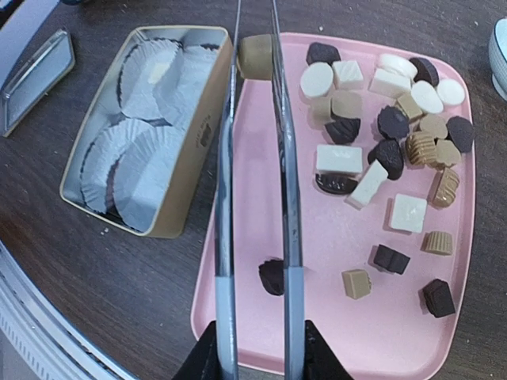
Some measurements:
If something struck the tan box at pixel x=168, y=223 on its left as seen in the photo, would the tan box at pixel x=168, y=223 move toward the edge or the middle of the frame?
the middle
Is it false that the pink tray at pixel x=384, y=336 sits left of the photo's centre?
yes
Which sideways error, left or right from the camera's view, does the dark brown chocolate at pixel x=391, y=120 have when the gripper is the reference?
right
